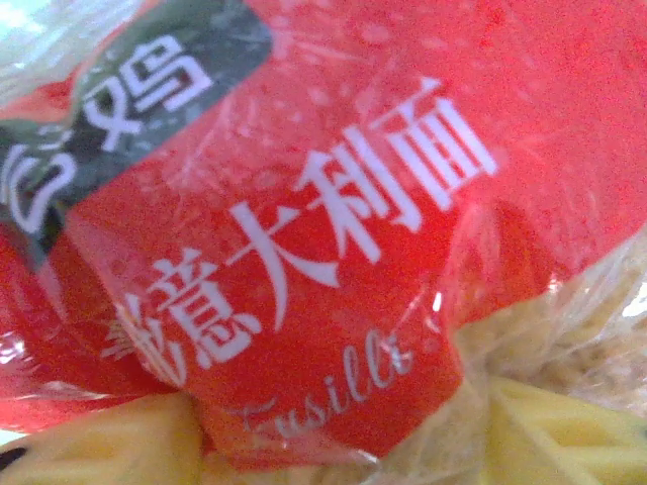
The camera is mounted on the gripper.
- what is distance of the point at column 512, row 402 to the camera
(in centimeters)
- 7.4 centimeters
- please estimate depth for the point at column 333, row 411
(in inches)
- 2.4 inches
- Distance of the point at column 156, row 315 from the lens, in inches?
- 2.2 inches
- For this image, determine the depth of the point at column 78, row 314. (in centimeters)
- 6.3 centimeters
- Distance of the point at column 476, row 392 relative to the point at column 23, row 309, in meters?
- 0.084 meters
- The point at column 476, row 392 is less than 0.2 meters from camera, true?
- yes
